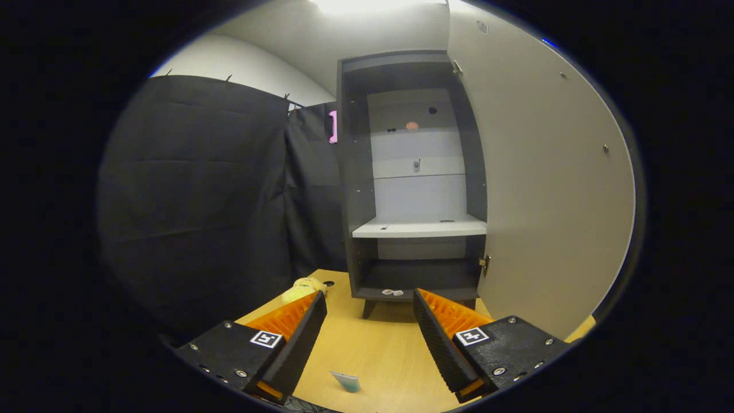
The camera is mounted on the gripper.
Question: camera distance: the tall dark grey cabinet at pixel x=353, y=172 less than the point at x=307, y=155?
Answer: yes

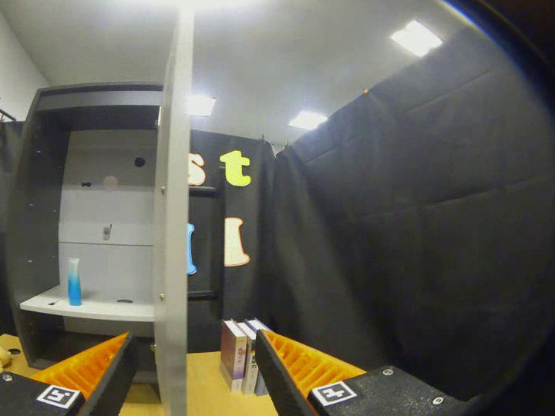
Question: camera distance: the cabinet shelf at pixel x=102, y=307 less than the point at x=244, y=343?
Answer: yes

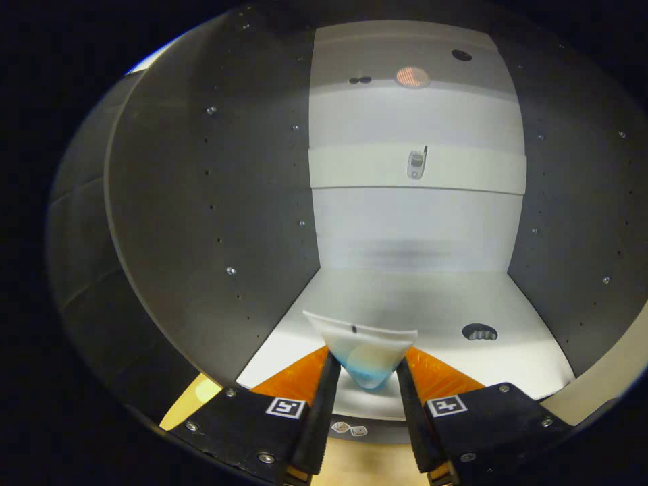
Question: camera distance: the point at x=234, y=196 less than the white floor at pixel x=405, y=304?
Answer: yes

